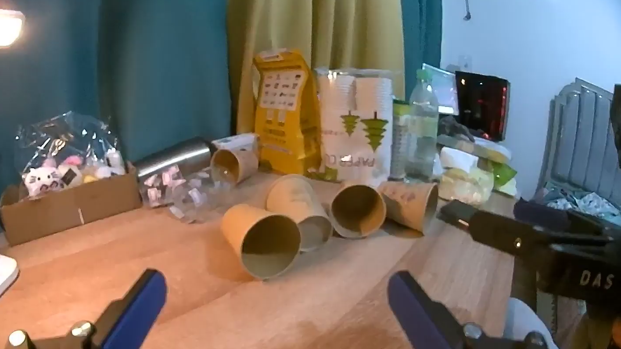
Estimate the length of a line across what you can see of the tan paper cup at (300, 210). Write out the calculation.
Physical span ~ 9.9 cm
Endpoints: (276, 181), (326, 242)
Span in the image = sqrt((326 - 276)**2 + (242 - 181)**2) = 79 px
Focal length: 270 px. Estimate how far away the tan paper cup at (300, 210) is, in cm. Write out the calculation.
Depth = focal length * physical span / span in the image = 270 * 9.9 / 79 = 33.8 cm
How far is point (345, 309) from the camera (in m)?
0.224
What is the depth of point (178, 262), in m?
0.290
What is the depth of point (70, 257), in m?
0.272
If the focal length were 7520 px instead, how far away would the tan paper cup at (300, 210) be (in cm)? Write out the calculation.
Depth = focal length * physical span / span in the image = 7520 * 9.9 / 79 = 942.4 cm
